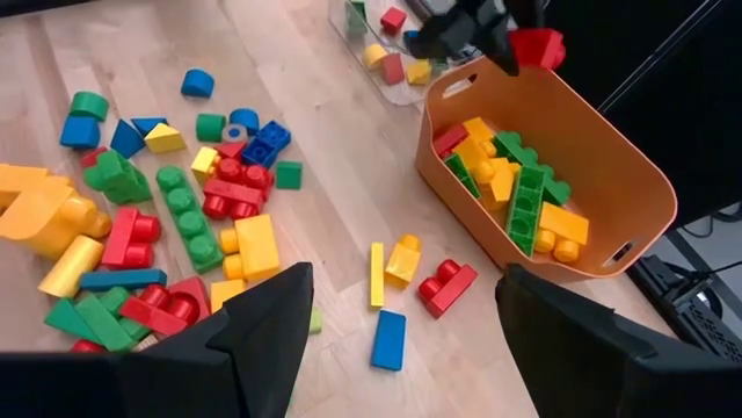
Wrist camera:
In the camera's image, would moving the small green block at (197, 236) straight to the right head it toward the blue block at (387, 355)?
yes

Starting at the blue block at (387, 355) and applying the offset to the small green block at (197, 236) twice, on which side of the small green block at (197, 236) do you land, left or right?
left

